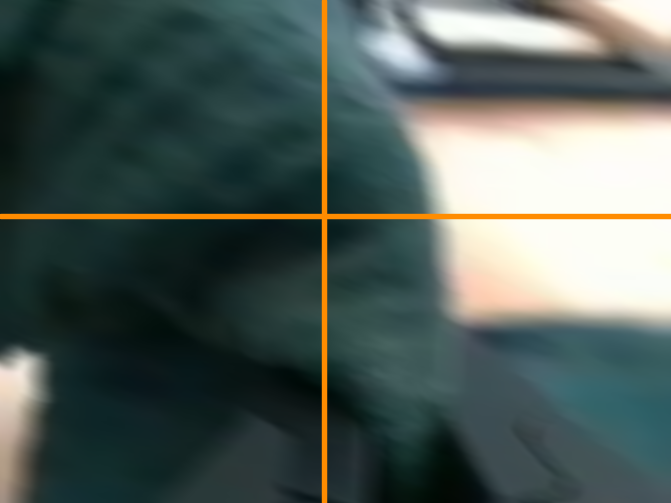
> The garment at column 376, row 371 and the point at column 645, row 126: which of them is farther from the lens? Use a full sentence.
In terms of distance to the camera, between the garment at column 376, row 371 and the point at column 645, row 126 the larger belongs to the point at column 645, row 126.
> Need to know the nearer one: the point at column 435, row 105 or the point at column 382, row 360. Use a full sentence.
Of the point at column 435, row 105 and the point at column 382, row 360, the one in front from the camera's view is the point at column 382, row 360.
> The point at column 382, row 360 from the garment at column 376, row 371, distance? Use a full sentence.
Going straight from the point at column 382, row 360 to the garment at column 376, row 371 covers 0.2 cm.
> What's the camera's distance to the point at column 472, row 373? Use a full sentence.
Along the camera's viewing axis, the point at column 472, row 373 is 8.1 cm out.
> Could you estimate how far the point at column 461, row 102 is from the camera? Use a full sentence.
The camera sees the point at column 461, row 102 at a depth of 66.0 cm.
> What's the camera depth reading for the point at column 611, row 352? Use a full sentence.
Looking through the camera, the point at column 611, row 352 is about 40.9 cm away.
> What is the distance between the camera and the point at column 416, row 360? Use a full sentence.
Seen from the camera, the point at column 416, row 360 lies at a depth of 8.2 cm.
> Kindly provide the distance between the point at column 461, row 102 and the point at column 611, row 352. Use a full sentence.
The direct distance between the point at column 461, row 102 and the point at column 611, row 352 works out to 29.9 cm.
